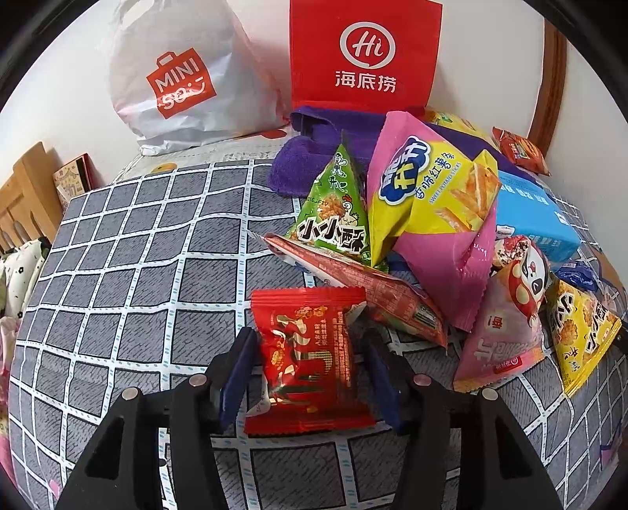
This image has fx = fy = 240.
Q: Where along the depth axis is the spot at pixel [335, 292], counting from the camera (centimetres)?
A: 10.6 centimetres
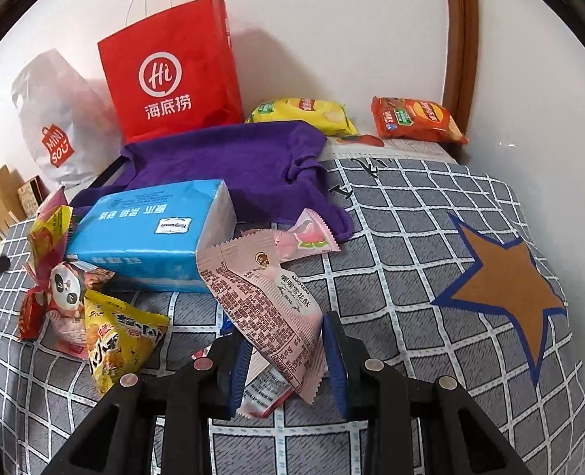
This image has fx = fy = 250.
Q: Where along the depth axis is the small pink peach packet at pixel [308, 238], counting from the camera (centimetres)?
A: 19.5 centimetres
